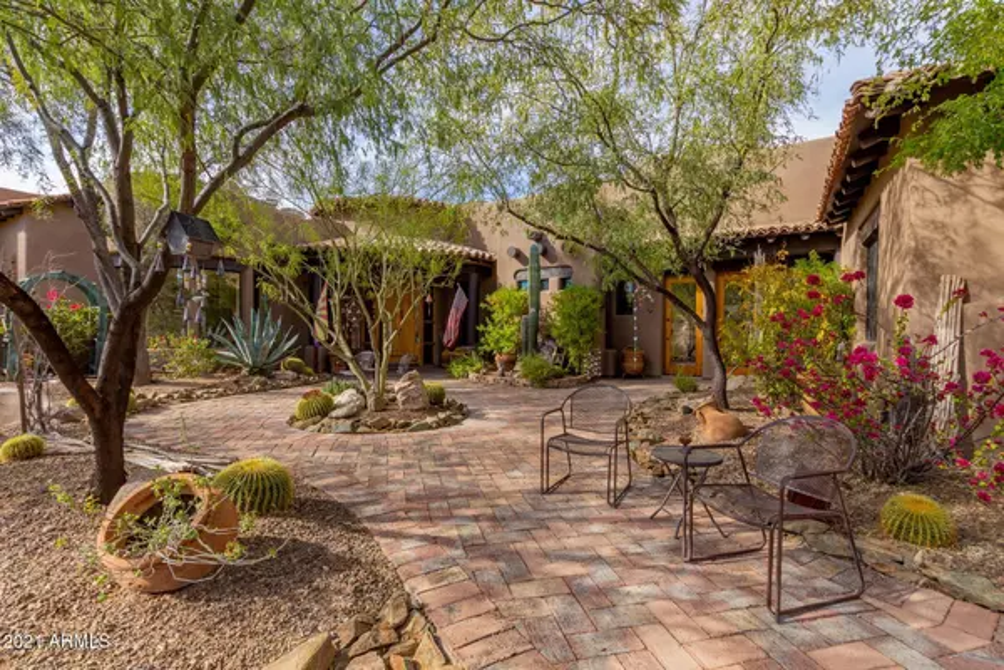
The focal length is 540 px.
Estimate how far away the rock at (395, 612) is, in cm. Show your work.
Edge pixels: (396, 592), (396, 628)
True span ~ 16.6 cm
Span in pixels = 628 - 592 = 36 px
Distance from the camera = focal length * true span / span in pixels = 540 * 16.6 / 36 = 249.0 cm
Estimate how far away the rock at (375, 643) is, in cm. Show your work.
Edge pixels: (347, 650), (398, 634)
True span ~ 23.3 cm
Span in pixels = sqrt((398 - 347)**2 + (650 - 634)**2) = 53 px
Distance from the camera = focal length * true span / span in pixels = 540 * 23.3 / 53 = 237.4 cm
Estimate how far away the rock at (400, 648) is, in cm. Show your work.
Edge pixels: (386, 653), (418, 640)
True span ~ 14.6 cm
Span in pixels = sqrt((418 - 386)**2 + (653 - 640)**2) = 35 px
Distance from the camera = focal length * true span / span in pixels = 540 * 14.6 / 35 = 225.3 cm
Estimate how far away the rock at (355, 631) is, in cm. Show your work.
Edge pixels: (336, 645), (371, 617)
True span ~ 19.8 cm
Span in pixels = sqrt((371 - 336)**2 + (645 - 617)**2) = 45 px
Distance from the camera = focal length * true span / span in pixels = 540 * 19.8 / 45 = 237.6 cm
